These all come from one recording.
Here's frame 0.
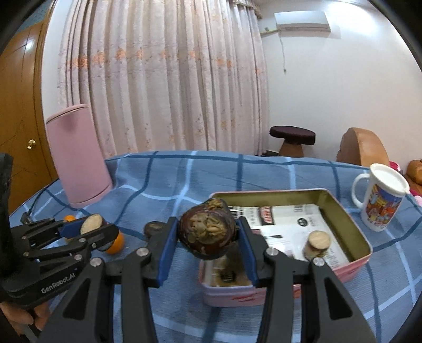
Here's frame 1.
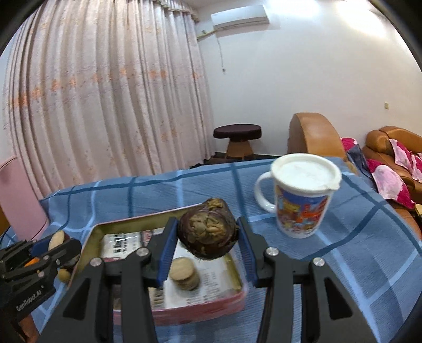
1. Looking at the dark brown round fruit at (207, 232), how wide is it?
Roughly 41 mm.
